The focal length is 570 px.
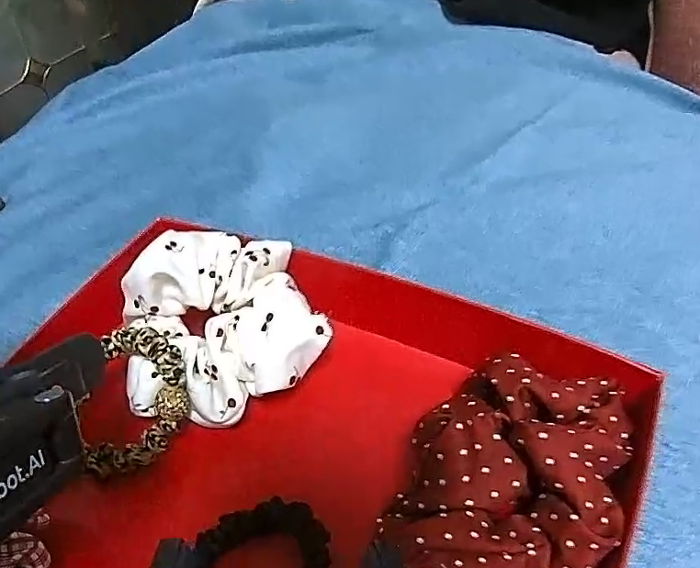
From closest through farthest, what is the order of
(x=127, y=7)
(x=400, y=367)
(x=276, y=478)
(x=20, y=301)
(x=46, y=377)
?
(x=46, y=377) < (x=276, y=478) < (x=400, y=367) < (x=20, y=301) < (x=127, y=7)

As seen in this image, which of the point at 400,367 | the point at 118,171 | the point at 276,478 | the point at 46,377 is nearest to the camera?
the point at 46,377

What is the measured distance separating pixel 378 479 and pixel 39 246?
268 millimetres

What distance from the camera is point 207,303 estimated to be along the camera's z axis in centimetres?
21.4

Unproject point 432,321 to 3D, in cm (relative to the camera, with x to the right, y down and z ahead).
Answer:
(3.2, 1.4, 22.1)

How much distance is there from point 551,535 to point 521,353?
74 millimetres

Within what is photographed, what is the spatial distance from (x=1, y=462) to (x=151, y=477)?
0.374 ft

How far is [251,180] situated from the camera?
34.8 cm

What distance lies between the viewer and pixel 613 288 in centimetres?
26.4

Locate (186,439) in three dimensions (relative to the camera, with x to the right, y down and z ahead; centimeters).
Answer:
(-6.3, 5.9, 20.3)

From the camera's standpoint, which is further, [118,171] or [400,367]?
[118,171]

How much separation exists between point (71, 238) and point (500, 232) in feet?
0.841

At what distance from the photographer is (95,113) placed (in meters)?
0.465

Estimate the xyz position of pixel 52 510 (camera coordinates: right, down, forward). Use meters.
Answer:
(-0.113, 0.083, 0.179)

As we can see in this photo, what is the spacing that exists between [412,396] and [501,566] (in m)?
0.081

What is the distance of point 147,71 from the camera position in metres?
0.532

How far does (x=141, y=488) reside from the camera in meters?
0.187

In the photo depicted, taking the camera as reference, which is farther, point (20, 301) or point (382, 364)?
point (20, 301)

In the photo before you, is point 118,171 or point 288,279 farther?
point 118,171

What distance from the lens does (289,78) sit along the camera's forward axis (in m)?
0.471

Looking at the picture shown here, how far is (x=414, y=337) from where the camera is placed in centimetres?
23.1

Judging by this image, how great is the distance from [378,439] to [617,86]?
1.439ft

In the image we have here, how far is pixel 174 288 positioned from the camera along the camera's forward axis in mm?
211
